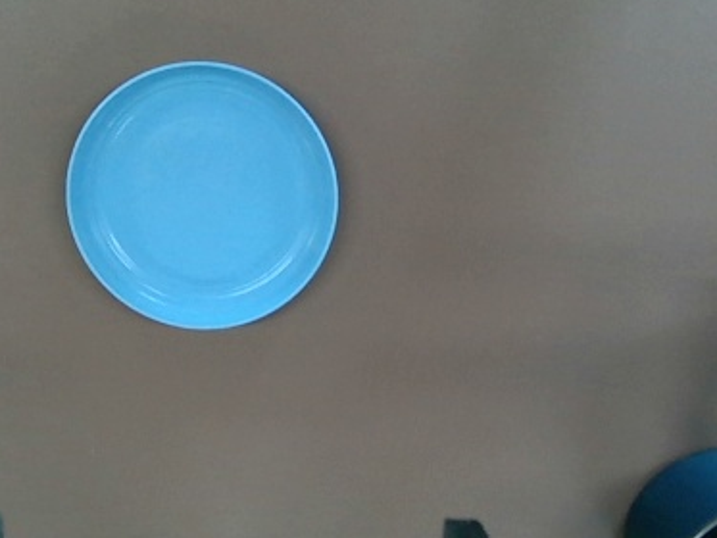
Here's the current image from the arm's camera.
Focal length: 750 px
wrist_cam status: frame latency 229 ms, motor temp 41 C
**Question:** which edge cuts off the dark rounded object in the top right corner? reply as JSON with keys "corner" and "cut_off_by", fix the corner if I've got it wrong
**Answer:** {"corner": "bottom right", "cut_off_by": ["right edge", "bottom edge"]}

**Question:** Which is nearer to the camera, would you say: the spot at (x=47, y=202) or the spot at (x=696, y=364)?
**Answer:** spot at (x=47, y=202)

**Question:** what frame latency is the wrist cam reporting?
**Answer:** The wrist cam reports a frame latency of 229 ms.

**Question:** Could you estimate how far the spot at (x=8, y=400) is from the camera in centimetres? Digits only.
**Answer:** 58.7

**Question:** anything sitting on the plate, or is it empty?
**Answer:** The plate is empty.

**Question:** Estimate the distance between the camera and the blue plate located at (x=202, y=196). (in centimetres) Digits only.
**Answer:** 55.8

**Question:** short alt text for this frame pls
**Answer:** Light blue plate on brown surface

